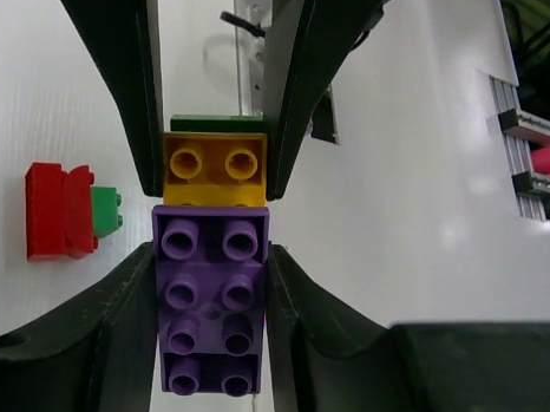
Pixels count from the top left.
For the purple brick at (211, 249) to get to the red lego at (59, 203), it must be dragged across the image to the left.
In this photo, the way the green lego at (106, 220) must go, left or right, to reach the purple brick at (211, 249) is right.
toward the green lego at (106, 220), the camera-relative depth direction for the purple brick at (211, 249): farther
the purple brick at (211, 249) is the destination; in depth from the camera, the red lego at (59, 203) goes closer
